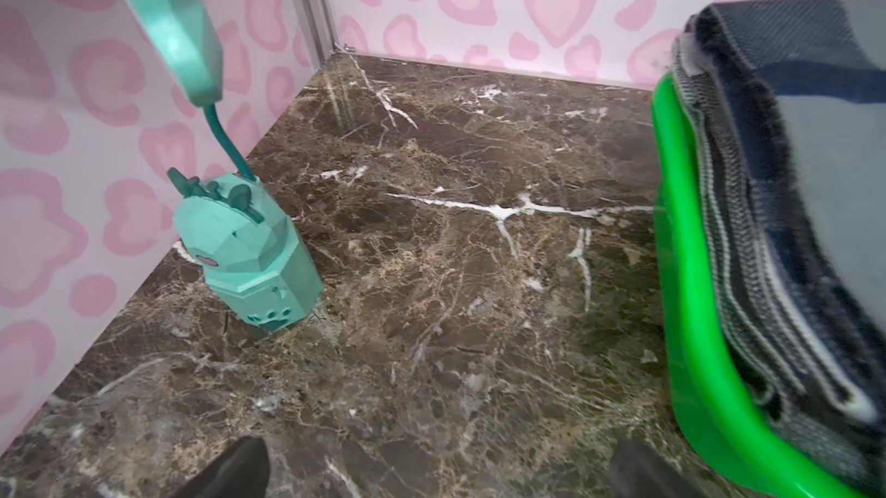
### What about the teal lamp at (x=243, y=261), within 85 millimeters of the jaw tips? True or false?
False

